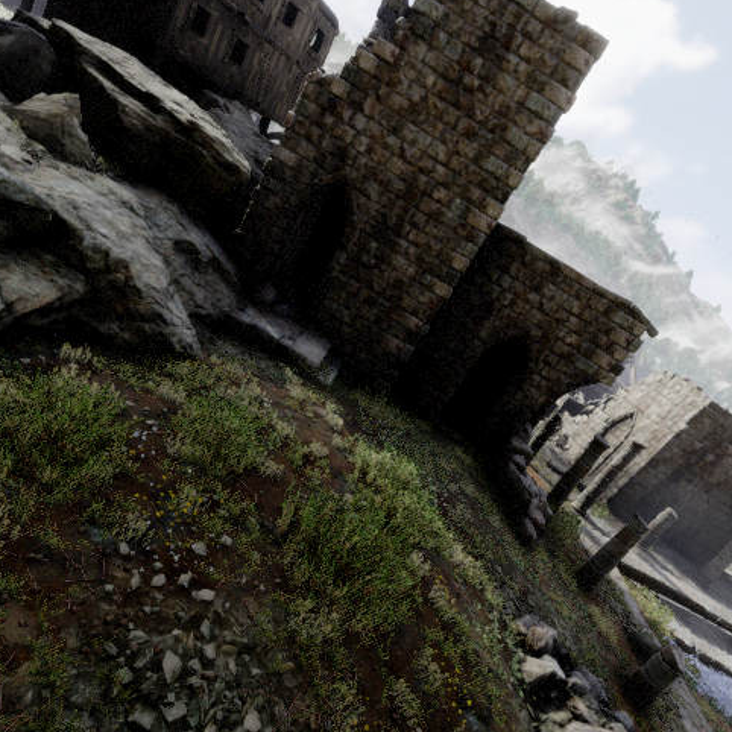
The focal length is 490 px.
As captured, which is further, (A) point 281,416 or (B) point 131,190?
(B) point 131,190

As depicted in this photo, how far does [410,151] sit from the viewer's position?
12774 mm

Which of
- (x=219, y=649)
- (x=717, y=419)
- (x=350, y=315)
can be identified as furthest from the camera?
(x=717, y=419)

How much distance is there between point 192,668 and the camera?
13.2ft

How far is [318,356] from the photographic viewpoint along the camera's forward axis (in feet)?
41.4

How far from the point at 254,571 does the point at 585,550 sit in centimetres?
1558

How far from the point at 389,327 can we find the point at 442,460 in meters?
4.15

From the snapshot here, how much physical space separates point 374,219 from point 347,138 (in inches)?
83.1

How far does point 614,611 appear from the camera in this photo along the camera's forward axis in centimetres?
1384

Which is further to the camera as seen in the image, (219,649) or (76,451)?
(76,451)

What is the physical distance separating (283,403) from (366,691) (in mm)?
5718

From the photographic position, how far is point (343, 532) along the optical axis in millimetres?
5880

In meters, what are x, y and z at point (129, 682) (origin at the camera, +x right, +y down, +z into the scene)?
(-1.84, 2.47, 3.72)

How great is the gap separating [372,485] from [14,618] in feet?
19.3

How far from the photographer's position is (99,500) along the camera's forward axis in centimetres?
465

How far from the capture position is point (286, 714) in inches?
168

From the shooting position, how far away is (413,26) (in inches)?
472

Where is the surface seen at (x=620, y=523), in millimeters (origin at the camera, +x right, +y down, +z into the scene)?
(12091, 7490, 22765)

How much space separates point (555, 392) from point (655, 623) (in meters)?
8.20

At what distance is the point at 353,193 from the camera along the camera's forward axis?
13.1 m

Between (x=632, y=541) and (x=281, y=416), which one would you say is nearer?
(x=281, y=416)

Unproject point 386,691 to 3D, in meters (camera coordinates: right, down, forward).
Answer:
(0.23, 3.56, 5.19)

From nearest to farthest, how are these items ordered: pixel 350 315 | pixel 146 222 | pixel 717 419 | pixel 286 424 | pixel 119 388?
pixel 119 388
pixel 286 424
pixel 146 222
pixel 350 315
pixel 717 419
